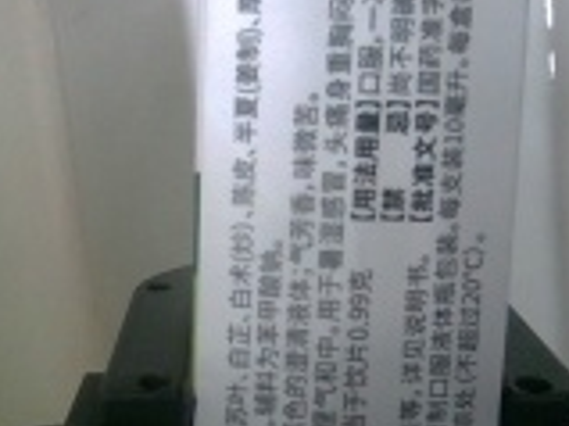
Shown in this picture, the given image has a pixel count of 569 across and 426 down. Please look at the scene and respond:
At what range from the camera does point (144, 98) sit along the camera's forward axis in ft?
0.591

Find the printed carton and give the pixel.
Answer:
[341, 227]

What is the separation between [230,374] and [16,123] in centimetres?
12.8

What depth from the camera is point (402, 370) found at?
7.2 centimetres

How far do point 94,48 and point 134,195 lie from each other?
3.4 cm

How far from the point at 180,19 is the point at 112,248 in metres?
0.055

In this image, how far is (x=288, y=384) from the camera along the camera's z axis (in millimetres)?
72

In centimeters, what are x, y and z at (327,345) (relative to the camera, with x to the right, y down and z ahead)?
(0.4, 1.2, 7.1)

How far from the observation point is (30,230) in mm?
183

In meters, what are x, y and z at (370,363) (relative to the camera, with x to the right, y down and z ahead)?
(0.008, 0.014, 0.071)

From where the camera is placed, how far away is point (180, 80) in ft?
0.591

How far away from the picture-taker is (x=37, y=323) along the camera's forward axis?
0.186 metres

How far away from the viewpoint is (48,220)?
183 millimetres

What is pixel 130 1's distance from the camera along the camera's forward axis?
7.00 inches
